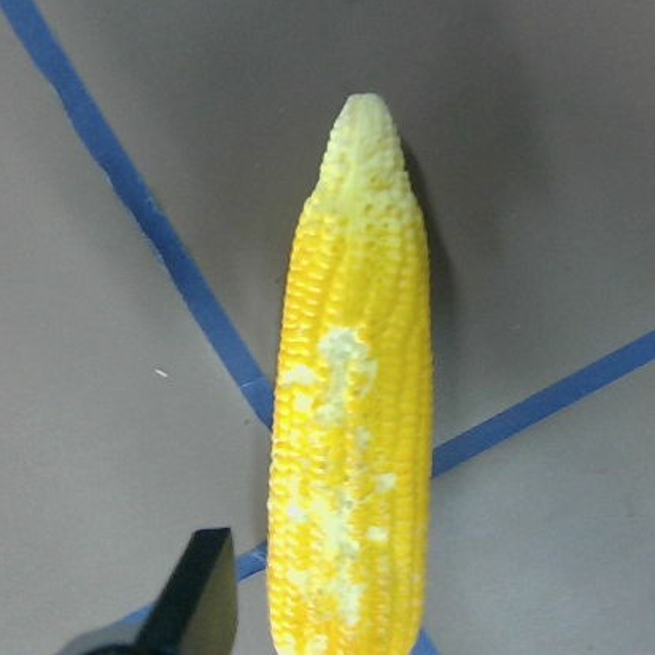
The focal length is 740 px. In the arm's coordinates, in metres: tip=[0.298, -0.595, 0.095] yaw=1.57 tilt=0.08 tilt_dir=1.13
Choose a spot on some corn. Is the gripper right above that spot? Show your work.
Corn: pixel (353, 417)
Where the gripper would land: (424, 437)
Error right in the picture ≈ -0.021 m
Error up in the picture ≈ 0.009 m
Picture right, in the arm's axes = (cos(yaw), sin(yaw)) = (cos(1.57), sin(1.57)) = (0.001, 1.000)
Picture up, in the arm's axes = (-sin(yaw), cos(yaw)) = (-1.000, 0.001)
Move = error right × picture right + error up × picture up = -0.021 × (0.001, 1.000) + 0.009 × (-1.000, 0.001) = (-0.009, -0.021) m
Goal = tip + move = (0.298, -0.595) + (-0.009, -0.021) = (0.289, -0.616) m
Distance to move = √((-0.009)² + (-0.021)²) = 0.023 m
Lined up (within 0.02 m)? 0.023 ≥ 0.02, so no
